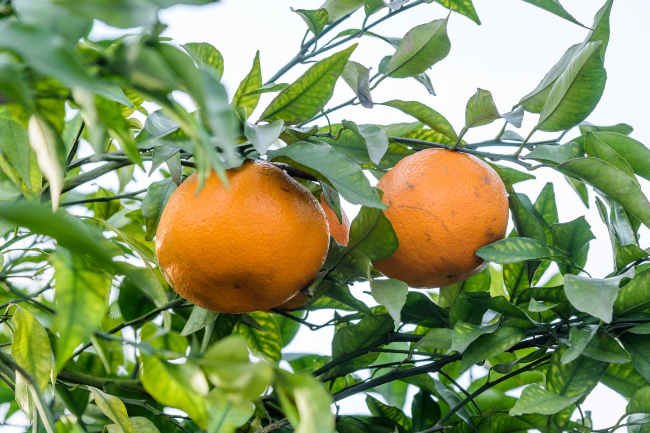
For this image, determine the depth of the ripe orange at column 242, row 239.
a: 500 millimeters b: 1375 millimeters c: 302 millimeters d: 829 millimeters
a
Distance between the ripe orange at column 242, row 239 and the green leaf at column 76, row 300 please
a: 41 millimeters b: 23 millimeters c: 136 millimeters d: 75 millimeters
c
How much distance lies between the spot at pixel column 263, row 209 and the spot at pixel column 298, row 216, point to point?
21 millimeters
Depth estimate for the green leaf at column 76, row 300, please.
a: 637 millimeters b: 376 millimeters
b
Camera distance of the spot at pixel column 258, row 239?
a: 501 millimeters b: 950 millimeters
a
please estimate depth for the spot at pixel column 298, row 216
a: 253 millimeters b: 1041 millimeters c: 124 millimeters d: 513 millimeters
d
how far the spot at pixel column 258, row 239 from the spot at pixel column 208, row 296
a: 51 millimeters b: 35 millimeters
a
